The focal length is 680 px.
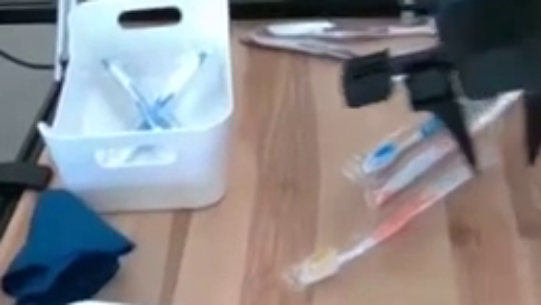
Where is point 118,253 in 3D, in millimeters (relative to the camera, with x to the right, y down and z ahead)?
(-102, 68, 444)

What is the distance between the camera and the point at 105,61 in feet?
1.995

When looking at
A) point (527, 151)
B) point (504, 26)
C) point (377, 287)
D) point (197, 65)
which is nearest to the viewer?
point (504, 26)

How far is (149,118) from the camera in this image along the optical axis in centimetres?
55.9

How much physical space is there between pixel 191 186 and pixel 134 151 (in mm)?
53

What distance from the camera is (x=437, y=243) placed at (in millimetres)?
490

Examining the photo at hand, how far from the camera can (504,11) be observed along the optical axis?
39.7cm

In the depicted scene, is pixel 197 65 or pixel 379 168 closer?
pixel 379 168

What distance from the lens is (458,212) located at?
0.513 meters

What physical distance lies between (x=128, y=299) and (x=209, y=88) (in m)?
0.211

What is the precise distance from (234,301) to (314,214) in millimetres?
99

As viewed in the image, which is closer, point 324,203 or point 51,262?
point 51,262

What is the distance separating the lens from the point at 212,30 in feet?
1.997

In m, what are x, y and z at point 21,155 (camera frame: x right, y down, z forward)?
(-0.215, 0.001, 0.565)

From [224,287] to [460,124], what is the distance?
19.0 centimetres

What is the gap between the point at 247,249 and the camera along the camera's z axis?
0.485m

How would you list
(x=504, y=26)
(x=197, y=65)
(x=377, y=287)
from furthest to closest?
(x=197, y=65) > (x=377, y=287) > (x=504, y=26)

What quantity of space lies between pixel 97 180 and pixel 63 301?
0.097 meters

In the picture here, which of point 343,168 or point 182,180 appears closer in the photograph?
point 182,180

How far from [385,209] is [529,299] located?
10.9 cm

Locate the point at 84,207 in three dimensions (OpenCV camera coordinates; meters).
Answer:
(-0.134, 0.039, 0.476)

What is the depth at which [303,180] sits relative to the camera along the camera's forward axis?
0.538 m

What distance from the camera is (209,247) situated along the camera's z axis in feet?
1.594
